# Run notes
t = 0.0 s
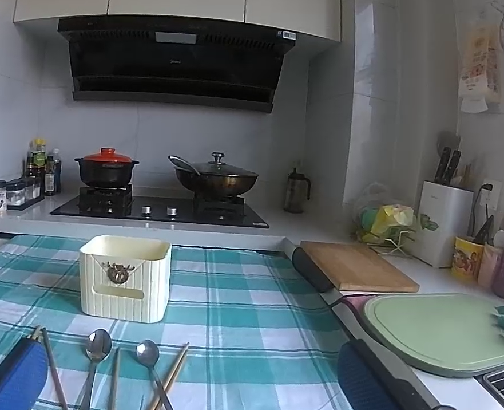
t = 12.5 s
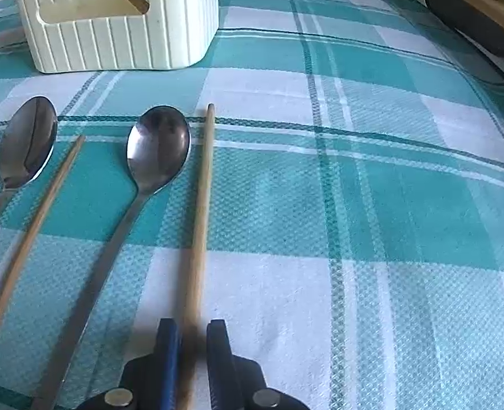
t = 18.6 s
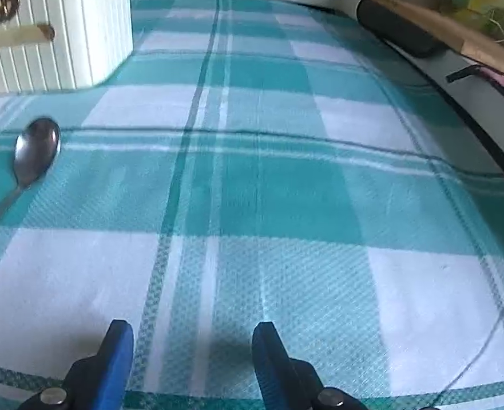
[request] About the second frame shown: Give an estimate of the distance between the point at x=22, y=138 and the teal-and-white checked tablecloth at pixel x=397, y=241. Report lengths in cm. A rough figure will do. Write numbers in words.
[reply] twenty-one centimetres
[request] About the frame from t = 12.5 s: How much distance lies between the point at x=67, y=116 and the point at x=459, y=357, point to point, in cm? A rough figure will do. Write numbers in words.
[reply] twenty-seven centimetres
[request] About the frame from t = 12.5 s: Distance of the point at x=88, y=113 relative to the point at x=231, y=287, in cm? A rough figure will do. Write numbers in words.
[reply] sixteen centimetres
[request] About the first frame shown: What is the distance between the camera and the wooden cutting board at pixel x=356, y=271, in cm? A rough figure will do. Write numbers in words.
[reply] seventy-nine centimetres
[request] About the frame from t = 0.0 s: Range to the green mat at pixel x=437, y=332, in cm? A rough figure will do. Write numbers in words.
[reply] fifty-three centimetres
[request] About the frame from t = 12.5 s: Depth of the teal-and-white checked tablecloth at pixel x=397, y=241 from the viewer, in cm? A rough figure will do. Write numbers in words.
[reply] sixteen centimetres
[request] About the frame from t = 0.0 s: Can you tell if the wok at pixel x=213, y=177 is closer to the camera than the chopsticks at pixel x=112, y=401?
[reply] nope
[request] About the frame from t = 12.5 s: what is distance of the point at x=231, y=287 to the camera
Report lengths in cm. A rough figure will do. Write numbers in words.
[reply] fourteen centimetres
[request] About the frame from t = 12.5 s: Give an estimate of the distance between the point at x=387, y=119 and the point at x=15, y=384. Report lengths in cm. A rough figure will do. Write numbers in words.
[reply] twenty-six centimetres
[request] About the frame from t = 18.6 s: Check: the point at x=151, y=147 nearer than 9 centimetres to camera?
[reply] nope
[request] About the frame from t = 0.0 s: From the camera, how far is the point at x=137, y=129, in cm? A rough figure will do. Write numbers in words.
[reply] one hundred fifty-one centimetres
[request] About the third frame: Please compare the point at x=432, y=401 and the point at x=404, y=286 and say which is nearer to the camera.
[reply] the point at x=432, y=401
